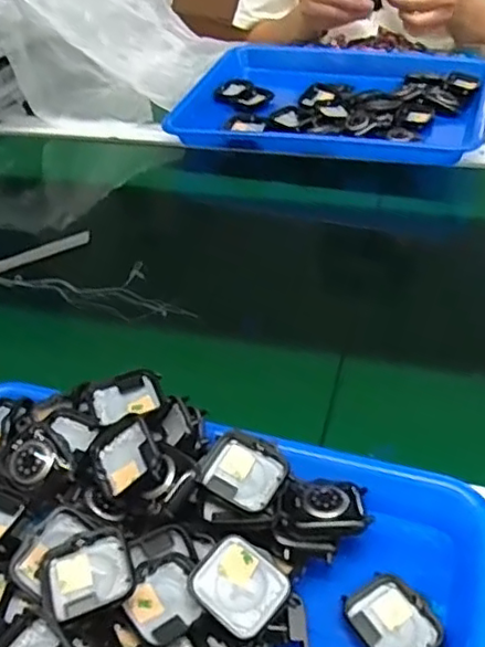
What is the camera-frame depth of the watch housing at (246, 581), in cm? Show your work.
Opposite edges: (207, 554), (273, 618)
True span across the line of sight ≈ 4.3 cm
Span in the image = √((273 - 207)² + (618 - 554)²) = 92 px
Focal length ≈ 680 px
Distance = focal length × true span / span in the image = 680 × 4.3 / 92 = 31.8 cm
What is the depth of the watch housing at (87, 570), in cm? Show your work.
Opposite edges: (41, 592), (130, 556)
True span across the line of sight ≈ 4.5 cm
Span in the image = √((130 - 41)² + (592 - 556)²) = 96 px
Distance = focal length × true span / span in the image = 680 × 4.5 / 96 = 31.9 cm
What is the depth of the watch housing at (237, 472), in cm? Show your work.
Opposite edges: (209, 450), (277, 490)
True span across the line of sight ≈ 4.2 cm
Span in the image = √((277 - 209)² + (490 - 450)²) = 79 px
Distance = focal length × true span / span in the image = 680 × 4.2 / 79 = 36.2 cm
